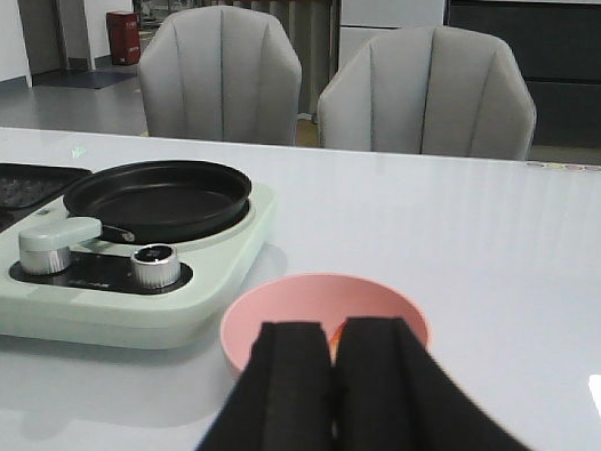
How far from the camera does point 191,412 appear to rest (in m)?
0.37

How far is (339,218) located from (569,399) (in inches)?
13.12

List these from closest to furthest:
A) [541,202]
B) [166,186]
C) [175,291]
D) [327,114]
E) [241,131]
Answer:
[175,291] → [166,186] → [541,202] → [327,114] → [241,131]

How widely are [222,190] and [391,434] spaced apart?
0.50m

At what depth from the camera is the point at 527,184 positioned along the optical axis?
2.550 feet

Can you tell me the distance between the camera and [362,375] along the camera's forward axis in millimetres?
95

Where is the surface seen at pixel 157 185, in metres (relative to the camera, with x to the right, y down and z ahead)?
(-0.148, -0.042, 0.587)

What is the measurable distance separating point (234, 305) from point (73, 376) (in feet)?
0.43

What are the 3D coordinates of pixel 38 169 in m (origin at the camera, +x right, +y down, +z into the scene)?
(-0.290, -0.062, 0.637)

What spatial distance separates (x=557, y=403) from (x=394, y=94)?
1.03 meters

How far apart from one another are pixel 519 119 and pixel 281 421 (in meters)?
1.20

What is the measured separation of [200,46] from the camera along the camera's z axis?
176.3cm

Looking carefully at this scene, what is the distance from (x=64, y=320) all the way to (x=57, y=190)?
0.22m

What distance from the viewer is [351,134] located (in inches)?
51.21

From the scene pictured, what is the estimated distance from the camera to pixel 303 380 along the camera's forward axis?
94 millimetres

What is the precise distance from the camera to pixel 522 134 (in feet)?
3.79

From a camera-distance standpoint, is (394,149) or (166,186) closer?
(166,186)

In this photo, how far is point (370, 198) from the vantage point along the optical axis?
720 millimetres

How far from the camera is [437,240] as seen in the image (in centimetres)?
61.1

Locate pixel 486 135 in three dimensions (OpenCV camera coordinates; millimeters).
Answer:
(411, -200, 1230)

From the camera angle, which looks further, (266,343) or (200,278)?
(200,278)

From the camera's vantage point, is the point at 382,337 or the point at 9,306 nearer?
the point at 382,337

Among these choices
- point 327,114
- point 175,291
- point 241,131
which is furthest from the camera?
point 241,131
